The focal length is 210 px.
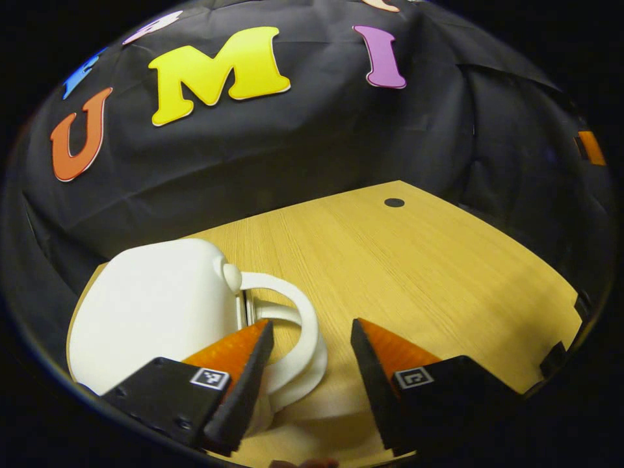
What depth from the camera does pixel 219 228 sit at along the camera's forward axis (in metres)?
0.486

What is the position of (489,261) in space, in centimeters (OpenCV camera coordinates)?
(31.1, 5.4, 25.8)

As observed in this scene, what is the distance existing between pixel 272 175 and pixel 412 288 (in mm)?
396

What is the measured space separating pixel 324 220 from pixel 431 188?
0.451 m

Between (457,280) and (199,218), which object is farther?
(199,218)

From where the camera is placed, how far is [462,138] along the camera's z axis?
511mm

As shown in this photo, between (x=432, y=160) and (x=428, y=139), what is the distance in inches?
3.31

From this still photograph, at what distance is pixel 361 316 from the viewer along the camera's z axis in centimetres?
23.5

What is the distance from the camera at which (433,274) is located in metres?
0.270

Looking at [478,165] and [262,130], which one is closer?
[262,130]

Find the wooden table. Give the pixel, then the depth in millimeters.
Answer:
(421,260), 300 millimeters

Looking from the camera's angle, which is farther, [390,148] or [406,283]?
[390,148]

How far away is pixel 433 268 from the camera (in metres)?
0.279

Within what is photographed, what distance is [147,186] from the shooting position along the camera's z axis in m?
0.376

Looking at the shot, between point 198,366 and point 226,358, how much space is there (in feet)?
0.067

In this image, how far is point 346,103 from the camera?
40.6 cm

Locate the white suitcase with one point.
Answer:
(155, 305)

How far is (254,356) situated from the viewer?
92 millimetres

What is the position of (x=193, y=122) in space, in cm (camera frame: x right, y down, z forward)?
(-26.6, -28.2, 33.9)
